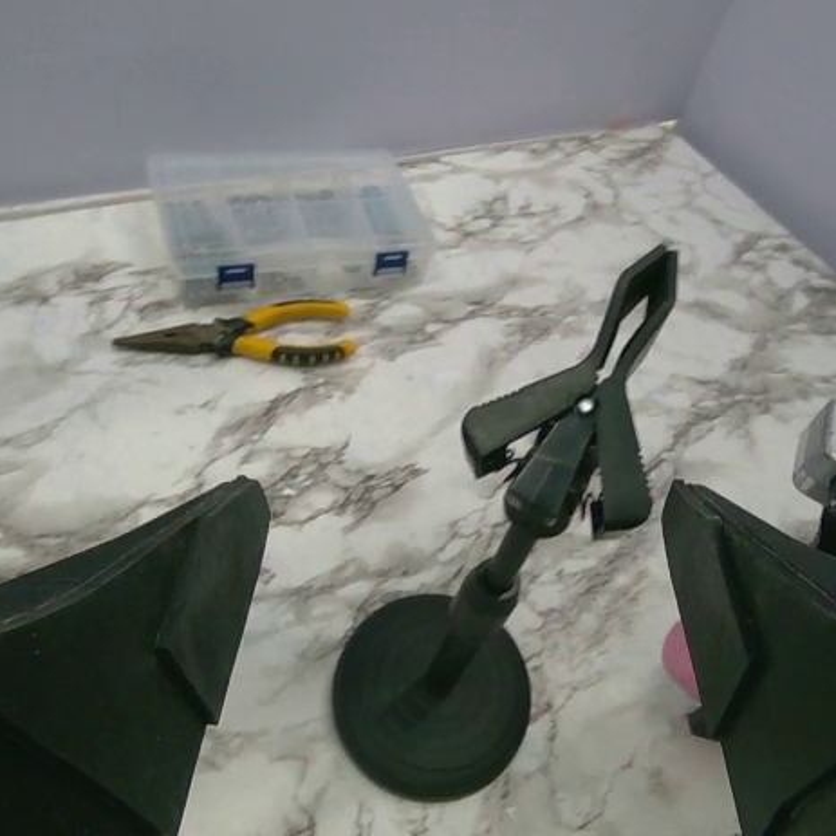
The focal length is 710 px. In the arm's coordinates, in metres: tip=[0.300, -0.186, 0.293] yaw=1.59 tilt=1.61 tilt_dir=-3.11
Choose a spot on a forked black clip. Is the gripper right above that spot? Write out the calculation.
Forked black clip: at (575, 410)
Going straight down, the gripper lands at: (339, 810)
Error right in the image ~ 0.029 m
Error up in the image ~ 0.034 m
Image right, in the arm's axes = (cos(yaw), sin(yaw)) = (cos(1.59), sin(1.59)) = (-0.019, 1.000)
Image up, in the arm's axes = (-sin(yaw), cos(yaw)) = (-1.000, -0.019)
Move = error right * image right + error up * image up = 0.029 * (-0.019, 1.000) + 0.034 * (-1.000, -0.019) = (-0.035, 0.028) m
Goal = tip + move = (0.300, -0.186) + (-0.035, 0.028) = (0.265, -0.158) m
Length of the move = sqrt((-0.035)**2 + 0.028**2) = 0.045 m
Lined up (within 0.02 m)? 0.045 >= 0.02, so no
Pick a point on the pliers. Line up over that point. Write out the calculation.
Pliers: at (222, 338)
Going straight down, the gripper lands at: (339, 810)
Error right in the image ~ -0.125 m
Error up in the image ~ 0.283 m
Image right, in the arm's axes = (cos(yaw), sin(yaw)) = (cos(1.59), sin(1.59)) = (-0.019, 1.000)
Image up, in the arm's axes = (-sin(yaw), cos(yaw)) = (-1.000, -0.019)
Move = error right * image right + error up * image up = -0.125 * (-0.019, 1.000) + 0.283 * (-1.000, -0.019) = (-0.281, -0.130) m
Goal = tip + move = (0.300, -0.186) + (-0.281, -0.130) = (0.019, -0.316) m
Length of the move = sqrt((-0.281)**2 + (-0.130)**2) = 0.310 m
Lined up already (within 0.02 m)? 0.310 >= 0.02, so no
